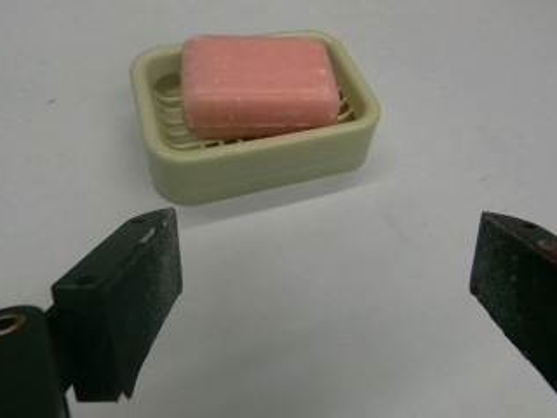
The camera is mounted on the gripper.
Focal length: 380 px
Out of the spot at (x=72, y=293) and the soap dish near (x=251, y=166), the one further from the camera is the soap dish near (x=251, y=166).
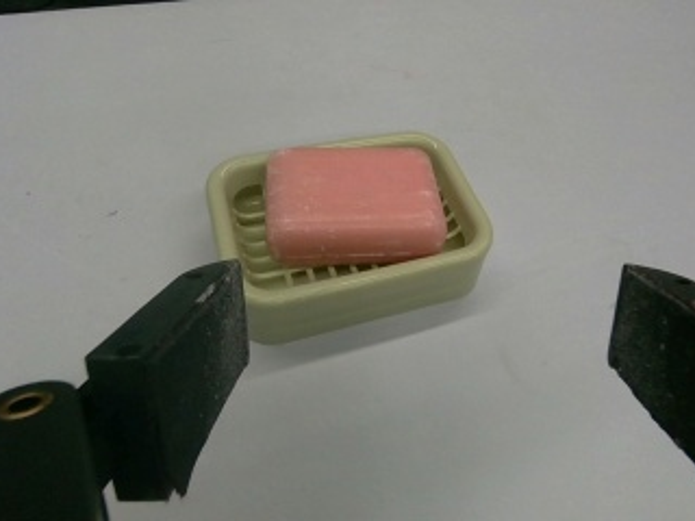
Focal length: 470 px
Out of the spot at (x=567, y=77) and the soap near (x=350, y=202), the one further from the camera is the spot at (x=567, y=77).
